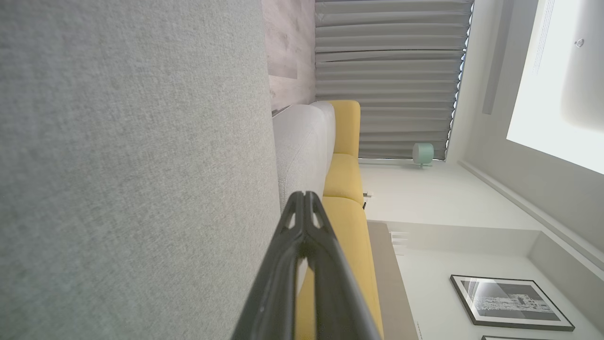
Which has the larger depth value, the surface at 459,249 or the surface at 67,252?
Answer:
The surface at 459,249 is farther.
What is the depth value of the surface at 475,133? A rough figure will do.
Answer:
That's 3.1 metres.
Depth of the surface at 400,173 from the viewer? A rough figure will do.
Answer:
Its depth is about 3.1 metres.
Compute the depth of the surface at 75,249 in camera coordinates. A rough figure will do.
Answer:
Estimated at 0.1 metres.
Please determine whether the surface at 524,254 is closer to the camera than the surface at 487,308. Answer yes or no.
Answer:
no
